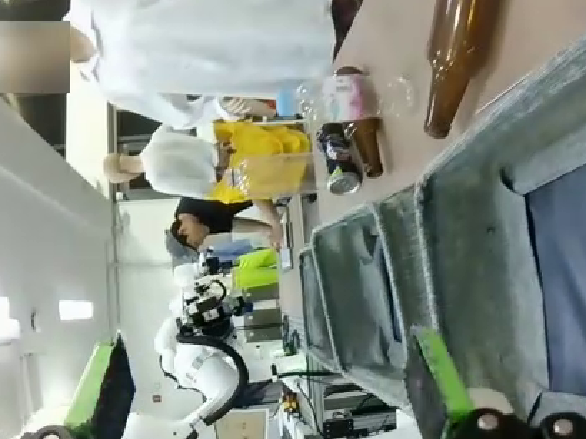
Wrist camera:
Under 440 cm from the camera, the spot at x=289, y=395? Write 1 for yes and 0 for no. 1
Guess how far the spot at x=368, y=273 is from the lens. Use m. Around 0.77 m.
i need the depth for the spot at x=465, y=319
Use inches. I'd say 16 in.
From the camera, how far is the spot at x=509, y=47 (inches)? About 16 in from the camera.
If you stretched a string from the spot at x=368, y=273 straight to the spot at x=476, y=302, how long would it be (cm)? Estimated: 35 cm.
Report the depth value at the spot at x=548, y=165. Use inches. 14 in or so.
